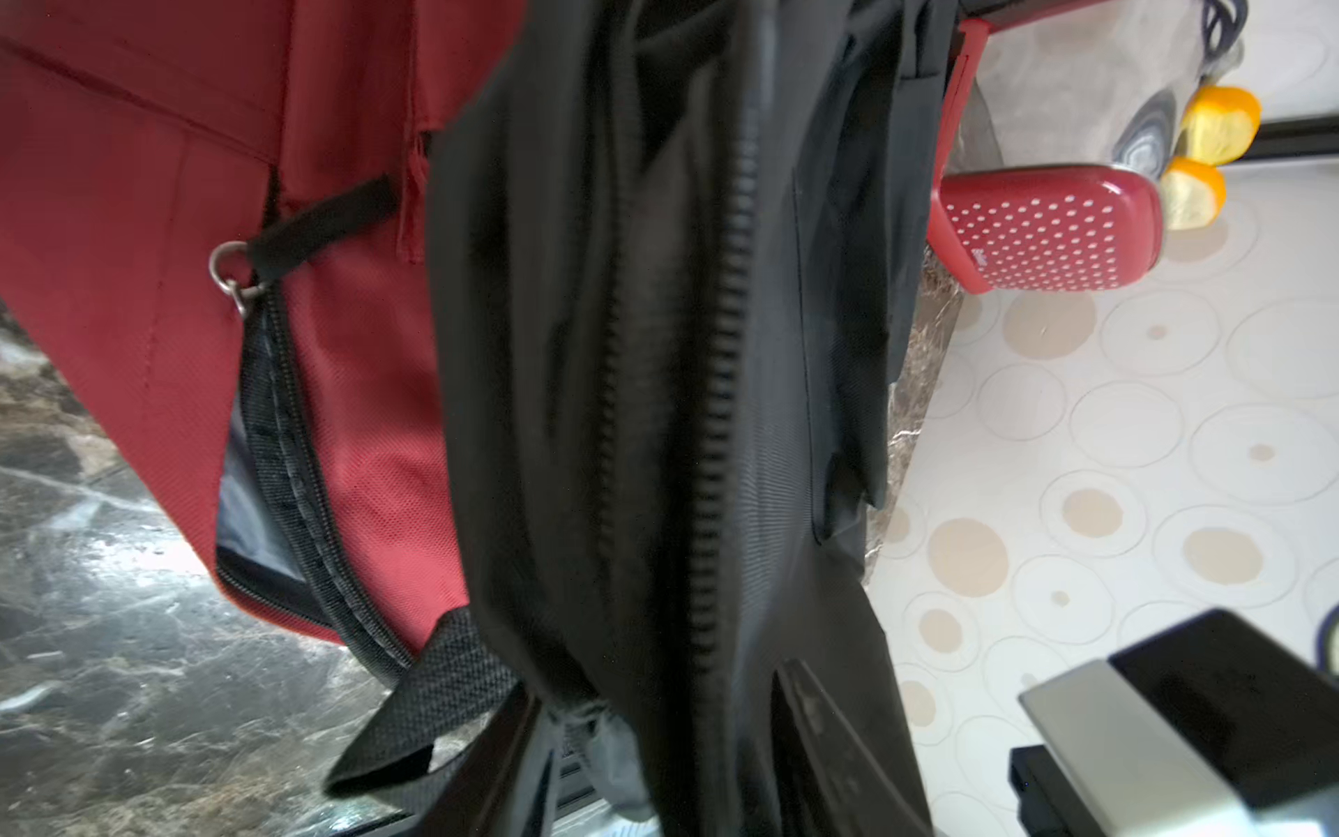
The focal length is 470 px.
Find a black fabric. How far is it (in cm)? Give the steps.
Location: (332, 219)
Edge pixels: (251, 265), (392, 186)
Size in pixels = √((392 - 251)² + (265 - 186)²) = 162 px
True size ≈ 4.5 cm
Distance from the camera = focal length × true size / size in pixels = 470 × 4.5 / 162 = 13.1 cm
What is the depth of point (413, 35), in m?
0.140
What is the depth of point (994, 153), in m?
0.447
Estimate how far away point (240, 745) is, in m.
0.227
